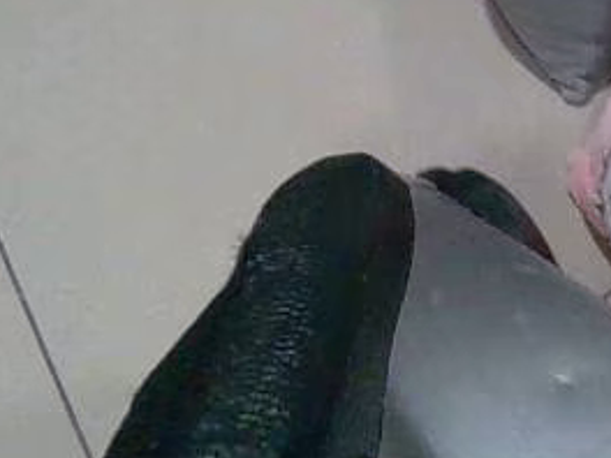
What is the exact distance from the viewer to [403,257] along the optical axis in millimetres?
91

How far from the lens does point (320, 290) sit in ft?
0.239

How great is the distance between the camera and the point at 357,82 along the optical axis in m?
0.725

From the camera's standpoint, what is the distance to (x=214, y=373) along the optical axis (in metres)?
0.067

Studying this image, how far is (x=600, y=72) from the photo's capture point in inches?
26.51

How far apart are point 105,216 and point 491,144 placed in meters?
0.275

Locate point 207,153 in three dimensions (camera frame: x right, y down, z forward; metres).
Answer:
(-0.069, -0.056, 0.713)

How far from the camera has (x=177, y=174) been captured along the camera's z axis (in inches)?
27.87

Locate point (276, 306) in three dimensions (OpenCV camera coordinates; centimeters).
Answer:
(-0.2, 0.5, 7.1)

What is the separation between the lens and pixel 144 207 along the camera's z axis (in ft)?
2.292

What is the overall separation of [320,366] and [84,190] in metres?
0.668

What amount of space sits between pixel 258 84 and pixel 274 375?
68.7 cm

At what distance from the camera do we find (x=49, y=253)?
69.5 centimetres

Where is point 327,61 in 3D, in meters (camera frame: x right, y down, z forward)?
(0.018, -0.130, 0.740)

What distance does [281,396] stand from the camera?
6.5 centimetres
